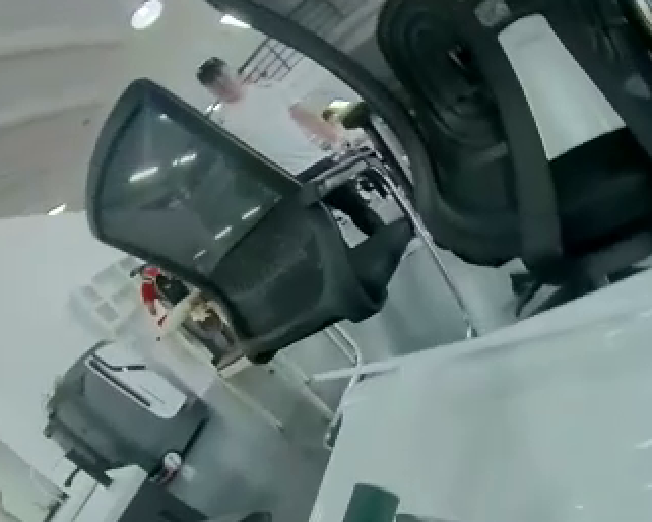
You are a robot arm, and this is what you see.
Pixel [443, 124] appears at a camera distance of 45.8 cm.
Between pixel [295, 279] and pixel [49, 360], the lens is nearest to pixel [295, 279].
The distance from pixel [295, 279] to pixel [380, 289] is 19.5 cm.
The estimated depth of pixel [380, 289] from the camera is 67.2 cm.
Pixel [193, 108] has a depth from the camera of 48.6 cm.
